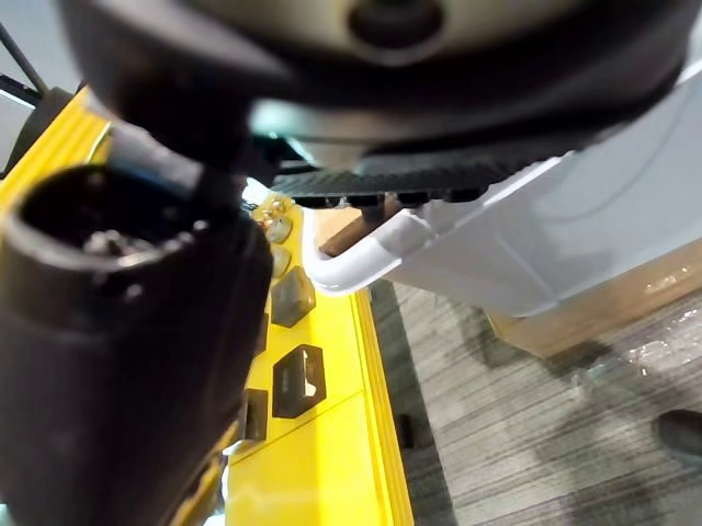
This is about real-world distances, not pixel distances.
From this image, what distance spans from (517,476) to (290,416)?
447 millimetres

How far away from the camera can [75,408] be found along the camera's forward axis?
0.039m

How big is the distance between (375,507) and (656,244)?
50.8 centimetres

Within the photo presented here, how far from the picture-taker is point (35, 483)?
0.125 ft

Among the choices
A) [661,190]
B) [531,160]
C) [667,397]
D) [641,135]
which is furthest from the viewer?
[667,397]

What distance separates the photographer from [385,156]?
6.1cm

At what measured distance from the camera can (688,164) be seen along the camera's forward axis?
20.7cm

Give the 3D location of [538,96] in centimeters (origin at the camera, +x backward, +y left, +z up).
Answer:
(-4.8, -2.6, 2.6)

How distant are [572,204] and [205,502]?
23.9 centimetres

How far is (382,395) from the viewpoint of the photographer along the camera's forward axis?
2.195 feet

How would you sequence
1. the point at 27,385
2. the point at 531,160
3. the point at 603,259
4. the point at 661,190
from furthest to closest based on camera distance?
the point at 603,259 → the point at 661,190 → the point at 531,160 → the point at 27,385

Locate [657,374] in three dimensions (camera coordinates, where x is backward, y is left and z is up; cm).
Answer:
(-51.8, -46.8, -16.0)

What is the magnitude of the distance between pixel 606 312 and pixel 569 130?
0.579 metres

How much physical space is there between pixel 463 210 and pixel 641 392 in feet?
1.826

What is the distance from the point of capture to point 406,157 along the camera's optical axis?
62 millimetres

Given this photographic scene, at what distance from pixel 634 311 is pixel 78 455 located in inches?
26.89

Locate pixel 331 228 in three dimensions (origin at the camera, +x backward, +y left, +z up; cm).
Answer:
(-25.2, 2.1, 3.3)

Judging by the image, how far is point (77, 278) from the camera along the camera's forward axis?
0.041m

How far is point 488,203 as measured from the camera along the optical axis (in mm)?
187

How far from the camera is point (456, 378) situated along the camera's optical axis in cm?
74.4

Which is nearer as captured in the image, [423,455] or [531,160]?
[531,160]

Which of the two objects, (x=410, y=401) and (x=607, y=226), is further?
(x=410, y=401)

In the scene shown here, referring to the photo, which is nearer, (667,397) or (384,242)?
(384,242)
